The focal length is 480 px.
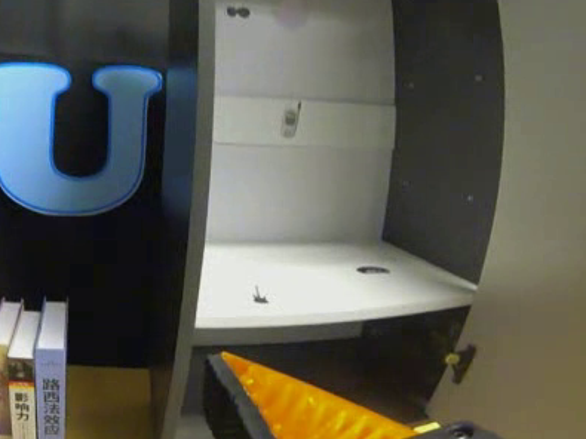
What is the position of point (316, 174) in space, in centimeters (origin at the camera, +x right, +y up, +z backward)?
(3.7, 7.5, -72.4)

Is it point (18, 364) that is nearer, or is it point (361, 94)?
point (18, 364)

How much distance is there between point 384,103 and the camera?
2.456 feet

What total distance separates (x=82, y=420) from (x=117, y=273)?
32.0cm

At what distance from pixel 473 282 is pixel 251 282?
27.5 centimetres

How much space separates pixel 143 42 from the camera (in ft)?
2.459

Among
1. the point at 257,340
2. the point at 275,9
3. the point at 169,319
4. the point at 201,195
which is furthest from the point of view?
the point at 257,340

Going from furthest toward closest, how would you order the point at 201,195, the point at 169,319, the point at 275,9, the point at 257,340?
1. the point at 257,340
2. the point at 275,9
3. the point at 169,319
4. the point at 201,195

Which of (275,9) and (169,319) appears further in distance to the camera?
(275,9)

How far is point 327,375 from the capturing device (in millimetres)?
683

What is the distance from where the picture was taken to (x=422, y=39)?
0.655 meters

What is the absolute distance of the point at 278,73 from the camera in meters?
0.673

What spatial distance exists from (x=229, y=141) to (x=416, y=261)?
33.4 cm

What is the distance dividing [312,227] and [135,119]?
0.369m

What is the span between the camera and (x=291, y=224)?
0.734 m

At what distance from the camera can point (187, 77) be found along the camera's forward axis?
1.372ft

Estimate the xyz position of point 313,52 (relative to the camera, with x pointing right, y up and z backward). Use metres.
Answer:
(0.045, 0.278, -0.688)

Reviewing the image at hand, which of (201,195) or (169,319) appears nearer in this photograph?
(201,195)

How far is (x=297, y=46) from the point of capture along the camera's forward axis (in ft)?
2.221

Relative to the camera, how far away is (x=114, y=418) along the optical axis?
0.701 metres

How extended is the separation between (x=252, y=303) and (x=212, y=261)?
14.8 cm

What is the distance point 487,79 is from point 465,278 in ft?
0.866

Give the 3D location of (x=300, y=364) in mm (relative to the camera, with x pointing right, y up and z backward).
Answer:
(29, -250, -713)
